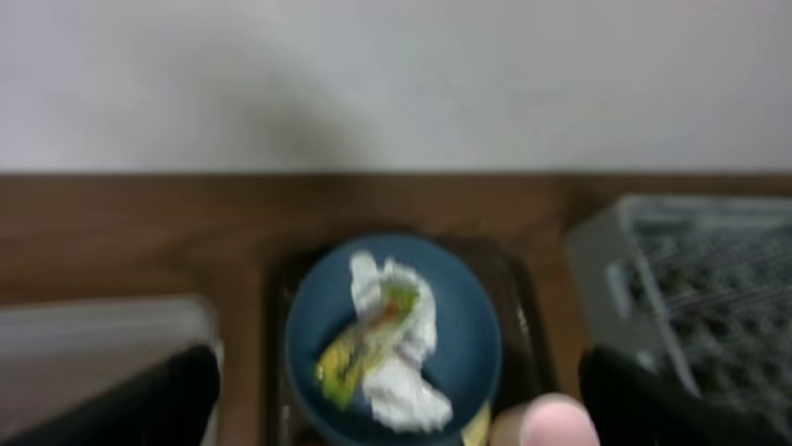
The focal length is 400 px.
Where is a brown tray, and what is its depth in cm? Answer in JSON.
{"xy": [529, 376], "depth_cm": 43.6}
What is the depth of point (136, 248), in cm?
40.2
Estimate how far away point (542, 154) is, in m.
0.54
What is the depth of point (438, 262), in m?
0.43
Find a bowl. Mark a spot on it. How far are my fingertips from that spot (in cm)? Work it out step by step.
Where the fingertips would meet: pixel (394, 366), depth ~ 9.5 cm
Bowl: pixel (460, 369), depth ~ 40.6 cm
Ahead = object depth - fingertip depth = 40.6 - 9.5 = 31.1 cm
Right of the fingertips ~ 6.4 cm
Down from the fingertips ~ 11.4 cm
Distance = sqrt(ahead**2 + right**2 + down**2) = sqrt(31.1**2 + 6.4**2 + 11.4**2) = 33.7 cm
